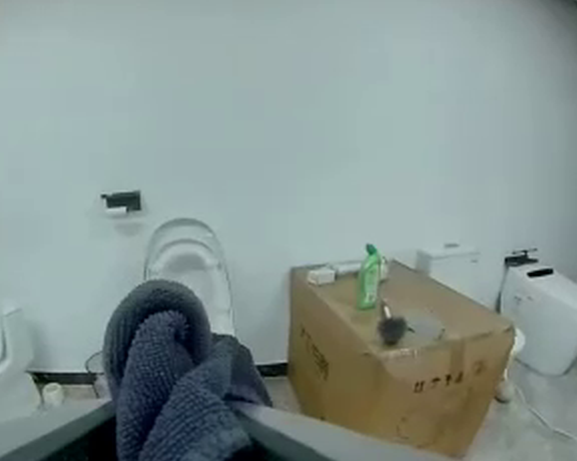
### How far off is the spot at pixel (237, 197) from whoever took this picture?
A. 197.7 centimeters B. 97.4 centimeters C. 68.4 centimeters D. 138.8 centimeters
D. 138.8 centimeters

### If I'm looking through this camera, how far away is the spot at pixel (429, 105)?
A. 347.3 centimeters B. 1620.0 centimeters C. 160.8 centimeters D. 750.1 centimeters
C. 160.8 centimeters

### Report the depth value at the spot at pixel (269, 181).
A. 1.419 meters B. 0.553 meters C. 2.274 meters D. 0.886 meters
A. 1.419 meters

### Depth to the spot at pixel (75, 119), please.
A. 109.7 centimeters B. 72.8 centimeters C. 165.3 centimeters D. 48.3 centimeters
A. 109.7 centimeters

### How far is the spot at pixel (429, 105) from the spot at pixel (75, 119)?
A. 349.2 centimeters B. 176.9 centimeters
B. 176.9 centimeters

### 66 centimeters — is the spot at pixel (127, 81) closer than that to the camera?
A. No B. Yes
A. No

